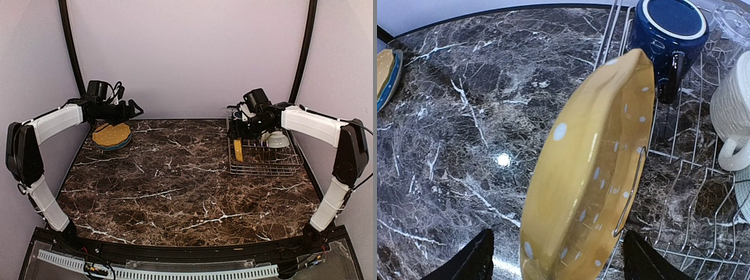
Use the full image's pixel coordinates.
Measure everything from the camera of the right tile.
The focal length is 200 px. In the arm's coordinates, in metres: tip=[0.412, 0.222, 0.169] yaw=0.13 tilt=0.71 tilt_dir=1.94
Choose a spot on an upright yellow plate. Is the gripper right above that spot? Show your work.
Upright yellow plate: at (592, 169)
Where the gripper would land: (558, 241)
Offset right in the image ≈ 0.018 m
Offset up in the image ≈ 0.033 m
Image right, in the arm's axes = (cos(yaw), sin(yaw)) = (cos(0.13), sin(0.13)) = (0.992, 0.130)
Image up, in the arm's axes = (-sin(yaw), cos(yaw)) = (-0.130, 0.992)
Move = offset right * image right + offset up * image up = 0.018 * (0.992, 0.130) + 0.033 * (-0.130, 0.992) = (0.014, 0.035) m
New position = tip + move = (0.412, 0.222) + (0.014, 0.035) = (0.426, 0.257) m
Length of the move = sqrt(0.014^2 + 0.035^2) = 0.038 m
Lined up (within 0.02 m)? 0.038 >= 0.02, so no
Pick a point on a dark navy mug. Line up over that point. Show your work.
Dark navy mug: at (667, 32)
Where the gripper would land: (558, 241)
Offset right in the image ≈ 0.098 m
Offset up in the image ≈ 0.160 m
Image right, in the arm's axes = (cos(yaw), sin(yaw)) = (cos(0.13), sin(0.13)) = (0.992, 0.130)
Image up, in the arm's axes = (-sin(yaw), cos(yaw)) = (-0.130, 0.992)
Move = offset right * image right + offset up * image up = 0.098 * (0.992, 0.130) + 0.160 * (-0.130, 0.992) = (0.076, 0.171) m
New position = tip + move = (0.412, 0.222) + (0.076, 0.171) = (0.488, 0.393) m
Length of the move = sqrt(0.076^2 + 0.171^2) = 0.187 m
Already lined up (within 0.02 m)? 0.187 >= 0.02, so no
